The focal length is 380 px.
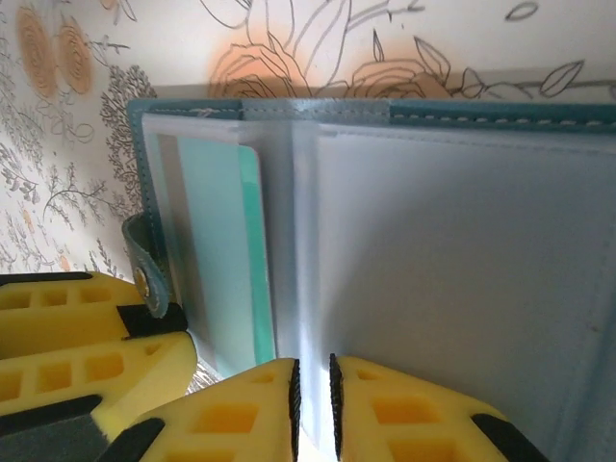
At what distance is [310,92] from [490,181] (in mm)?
47

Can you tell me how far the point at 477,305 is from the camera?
0.068m

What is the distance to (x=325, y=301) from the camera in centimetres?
9.2

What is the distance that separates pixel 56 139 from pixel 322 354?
182 millimetres

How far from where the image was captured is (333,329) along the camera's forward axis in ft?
0.306

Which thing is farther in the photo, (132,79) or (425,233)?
(132,79)

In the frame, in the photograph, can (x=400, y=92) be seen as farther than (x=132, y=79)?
No

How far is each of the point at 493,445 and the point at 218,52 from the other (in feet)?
0.353

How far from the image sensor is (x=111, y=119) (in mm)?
150

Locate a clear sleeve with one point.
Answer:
(303, 289)

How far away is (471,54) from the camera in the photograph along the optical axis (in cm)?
6.5

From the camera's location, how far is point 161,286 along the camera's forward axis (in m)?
0.111

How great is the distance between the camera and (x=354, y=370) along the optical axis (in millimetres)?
81

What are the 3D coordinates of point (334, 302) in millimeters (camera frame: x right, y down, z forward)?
(6, 17, 91)

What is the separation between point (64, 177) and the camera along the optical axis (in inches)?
7.90

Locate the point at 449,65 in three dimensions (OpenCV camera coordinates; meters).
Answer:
(0.025, -0.030, 0.068)

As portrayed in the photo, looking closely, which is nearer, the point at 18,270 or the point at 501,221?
the point at 501,221

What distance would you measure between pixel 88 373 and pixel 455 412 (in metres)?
0.095
